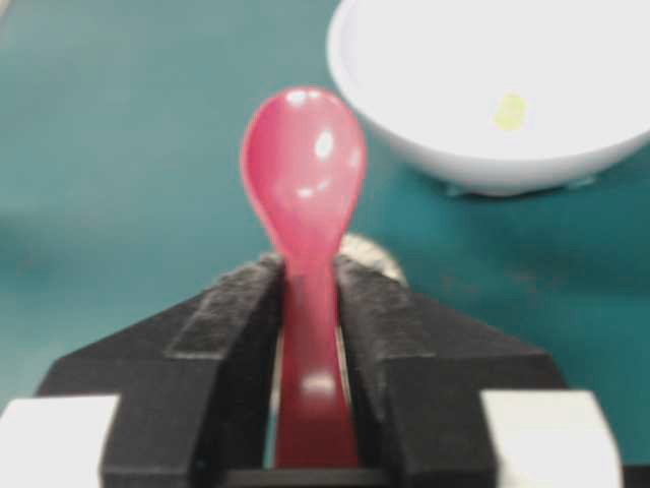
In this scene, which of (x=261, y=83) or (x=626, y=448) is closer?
(x=626, y=448)

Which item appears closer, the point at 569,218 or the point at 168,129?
the point at 569,218

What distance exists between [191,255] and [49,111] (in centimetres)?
15.5

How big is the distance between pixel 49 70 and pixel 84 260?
0.166 m

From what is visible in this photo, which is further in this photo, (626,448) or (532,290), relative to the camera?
(532,290)

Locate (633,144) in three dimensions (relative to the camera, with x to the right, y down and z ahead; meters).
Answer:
(0.111, -0.039, 0.235)

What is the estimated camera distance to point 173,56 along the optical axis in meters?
0.404

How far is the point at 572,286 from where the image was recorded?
0.879ft

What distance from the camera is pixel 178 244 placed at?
311 millimetres

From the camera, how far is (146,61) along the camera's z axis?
0.405 metres

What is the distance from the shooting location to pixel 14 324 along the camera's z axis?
297 mm

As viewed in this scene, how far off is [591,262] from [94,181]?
0.245 meters

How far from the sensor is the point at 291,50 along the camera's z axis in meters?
0.390

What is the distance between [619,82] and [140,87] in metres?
0.258

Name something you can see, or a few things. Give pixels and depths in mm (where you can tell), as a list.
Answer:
- bowl (447, 153): 235 mm
- spoon (305, 174)

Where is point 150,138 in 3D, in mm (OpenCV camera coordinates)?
(-93, -63, 360)

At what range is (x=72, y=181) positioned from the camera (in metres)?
0.348

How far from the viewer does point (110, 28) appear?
434 mm
